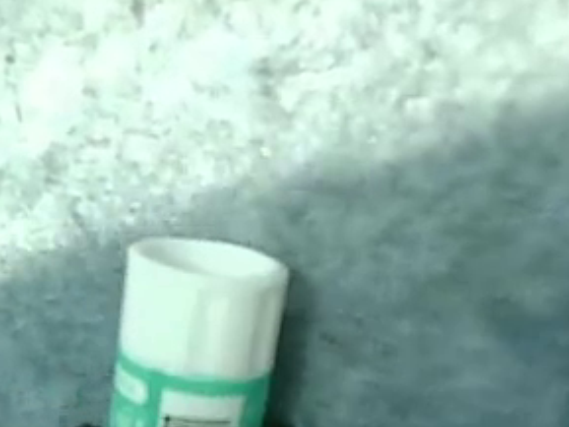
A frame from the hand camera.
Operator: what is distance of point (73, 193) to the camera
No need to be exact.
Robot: Roughly 115mm.
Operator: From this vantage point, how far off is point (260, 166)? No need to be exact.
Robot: Estimated at 112mm.
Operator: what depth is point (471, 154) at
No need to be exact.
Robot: Roughly 110mm.
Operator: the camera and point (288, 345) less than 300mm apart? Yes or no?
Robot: yes
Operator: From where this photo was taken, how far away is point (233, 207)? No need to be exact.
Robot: That's 114mm.
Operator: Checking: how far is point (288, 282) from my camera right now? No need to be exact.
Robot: Maybe 114mm.
